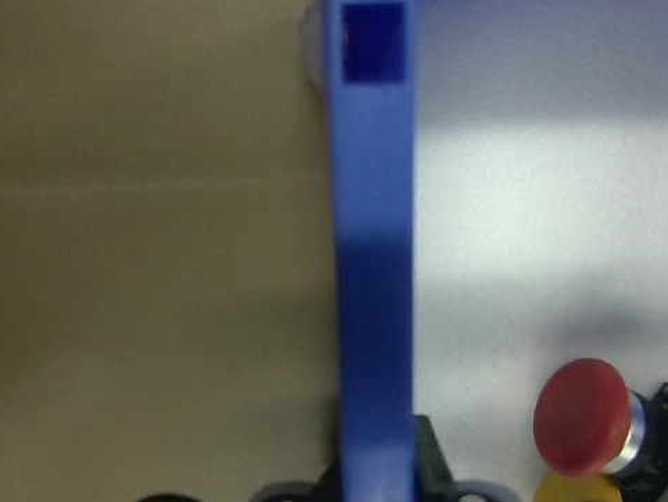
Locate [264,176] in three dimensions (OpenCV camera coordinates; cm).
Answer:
(-2.5, -2.6, 22.6)

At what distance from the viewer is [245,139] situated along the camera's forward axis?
0.726 feet

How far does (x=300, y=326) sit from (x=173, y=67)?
10.4 cm

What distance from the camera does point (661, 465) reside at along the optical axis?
0.729 feet

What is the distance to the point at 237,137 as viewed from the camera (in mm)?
221

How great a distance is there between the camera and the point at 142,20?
20.8cm

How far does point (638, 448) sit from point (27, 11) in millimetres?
252

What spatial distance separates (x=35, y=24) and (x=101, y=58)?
23 millimetres

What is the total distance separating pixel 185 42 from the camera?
21.1 cm

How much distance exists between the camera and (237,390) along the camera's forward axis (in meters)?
0.252

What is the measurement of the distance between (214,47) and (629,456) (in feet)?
0.656

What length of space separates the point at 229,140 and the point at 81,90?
2.02 inches

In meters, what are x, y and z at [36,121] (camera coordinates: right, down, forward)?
(-0.100, -0.044, 0.215)

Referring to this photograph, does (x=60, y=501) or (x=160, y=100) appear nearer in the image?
(x=160, y=100)

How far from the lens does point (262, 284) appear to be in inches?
9.36

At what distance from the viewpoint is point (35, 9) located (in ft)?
0.671

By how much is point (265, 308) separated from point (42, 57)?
4.53 inches

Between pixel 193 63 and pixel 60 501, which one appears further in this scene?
pixel 60 501

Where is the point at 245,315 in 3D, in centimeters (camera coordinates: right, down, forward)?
(-3.3, 2.4, 24.3)

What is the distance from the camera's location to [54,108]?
21.4cm
